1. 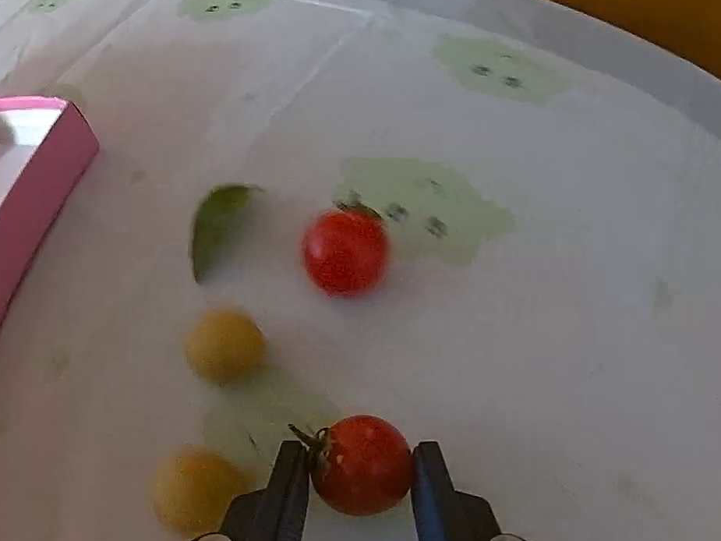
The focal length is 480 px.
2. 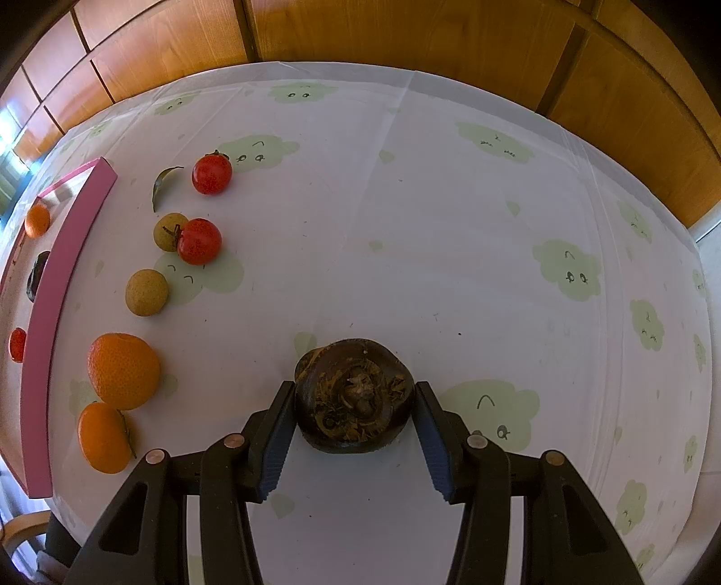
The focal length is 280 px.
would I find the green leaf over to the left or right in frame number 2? Left.
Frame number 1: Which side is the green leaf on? Left.
